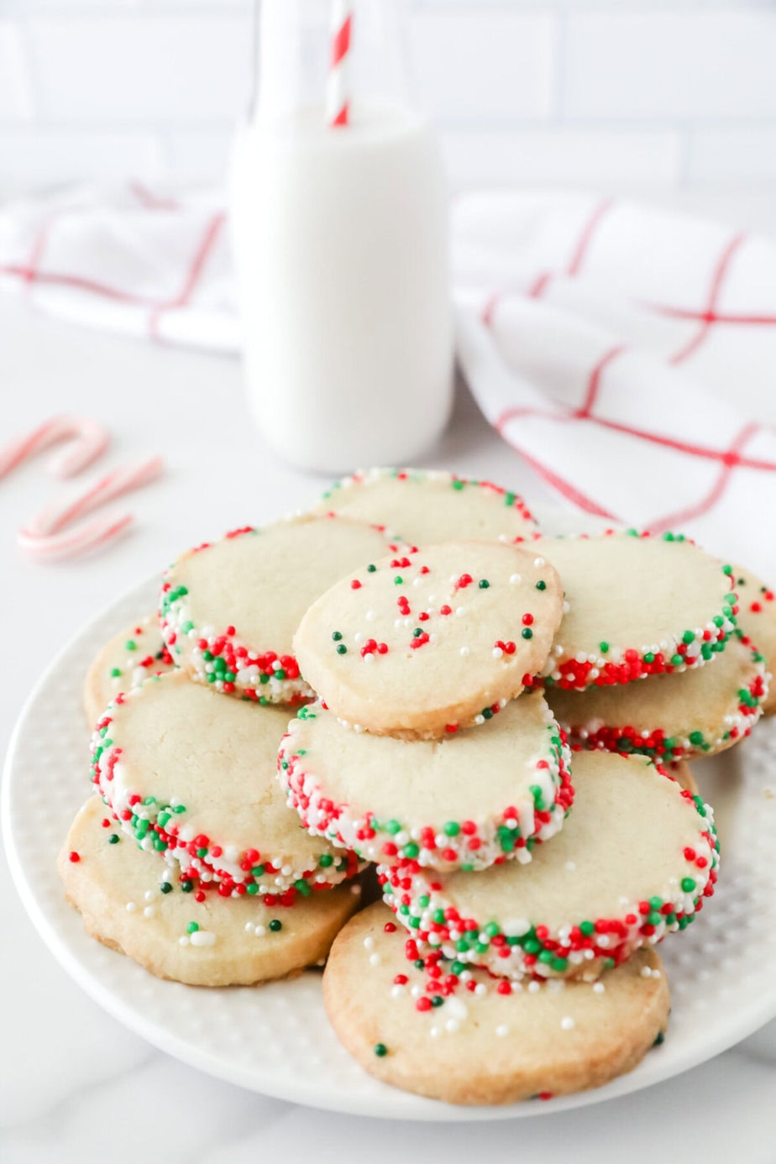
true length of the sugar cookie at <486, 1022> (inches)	2.3
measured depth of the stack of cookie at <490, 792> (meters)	0.334
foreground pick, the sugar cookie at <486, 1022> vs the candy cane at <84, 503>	sugar cookie
